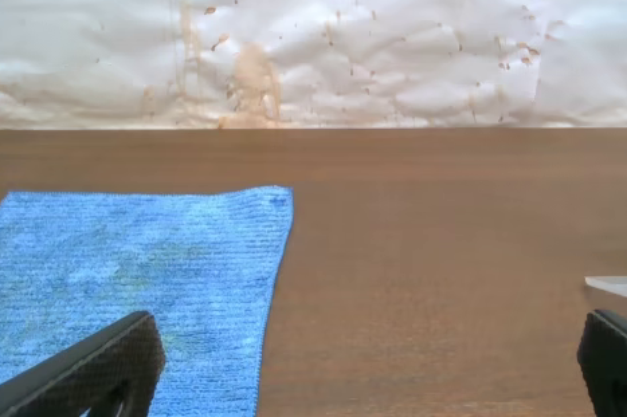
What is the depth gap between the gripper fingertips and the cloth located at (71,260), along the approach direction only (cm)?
20.8
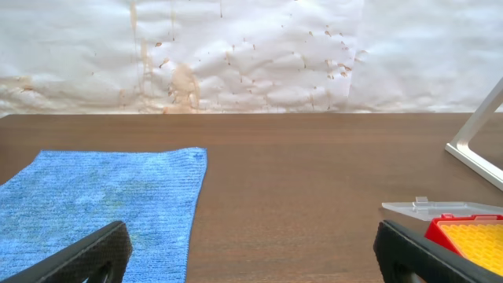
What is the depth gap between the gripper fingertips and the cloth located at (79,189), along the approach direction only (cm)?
21.2
